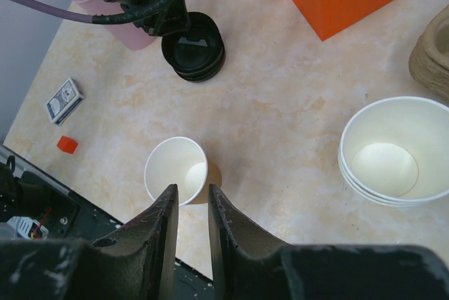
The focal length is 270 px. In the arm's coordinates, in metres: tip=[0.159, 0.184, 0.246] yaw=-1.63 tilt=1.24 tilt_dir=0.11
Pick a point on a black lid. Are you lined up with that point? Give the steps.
Black lid: pixel (193, 51)
Going straight down, the gripper lands at: (273, 221)
Offset right in the picture: about -0.093 m
Offset up in the picture: about 0.260 m
Picture right, in the arm's axes = (cos(yaw), sin(yaw)) = (cos(-1.63), sin(-1.63)) = (-0.059, -0.998)
Picture up, in the arm's axes = (-sin(yaw), cos(yaw)) = (0.998, -0.059)
Move = offset right * picture right + offset up * picture up = -0.093 * (-0.059, -0.998) + 0.260 * (0.998, -0.059) = (0.265, 0.077) m
New position = tip + move = (0.159, 0.184) + (0.265, 0.077) = (0.424, 0.261) m
Length of the move = sqrt(0.265^2 + 0.077^2) = 0.276 m
Lined up (within 0.02 m)? 0.276 >= 0.02, so no
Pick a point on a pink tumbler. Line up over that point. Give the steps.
Pink tumbler: pixel (131, 34)
Going straight down, the gripper lands at: (273, 221)
Offset right in the picture: about -0.224 m
Offset up in the picture: about 0.344 m
Picture right, in the arm's axes = (cos(yaw), sin(yaw)) = (cos(-1.63), sin(-1.63)) = (-0.059, -0.998)
Picture up, in the arm's axes = (-sin(yaw), cos(yaw)) = (0.998, -0.059)
Move = offset right * picture right + offset up * picture up = -0.224 * (-0.059, -0.998) + 0.344 * (0.998, -0.059) = (0.357, 0.203) m
New position = tip + move = (0.159, 0.184) + (0.357, 0.203) = (0.516, 0.387) m
Length of the move = sqrt(0.357^2 + 0.203^2) = 0.411 m
Already lined up (within 0.02 m)? 0.411 >= 0.02, so no
